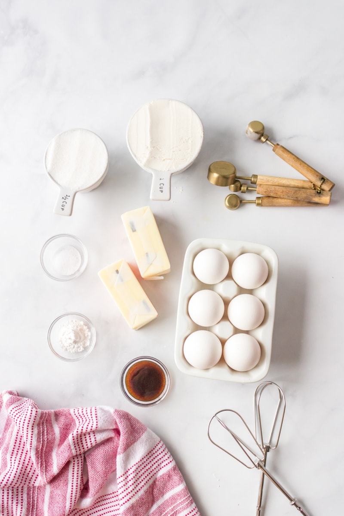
How far is the stick of butter at [146, 243] from where the picture was taken in mm? Number only. Answer: 848
Depth of the small glass bowl at [145, 381] from the viewer in mm? Number only. Answer: 861
How far apart are the white ceramic egg tray at [227, 296] and the small glass bowl at [145, 381] in real space, point to point in mm? Number only. Answer: 151
Tell me how far into the scene the white egg at [202, 349] sits, measured from the camera. Give it in mm. Number only. Answer: 790
